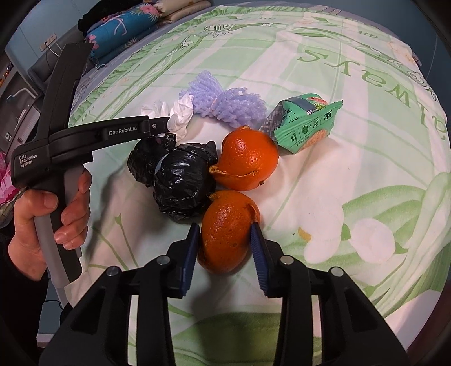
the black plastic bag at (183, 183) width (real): 51 millimeters
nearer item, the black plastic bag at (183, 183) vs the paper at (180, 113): The black plastic bag
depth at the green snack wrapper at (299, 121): 116 millimeters
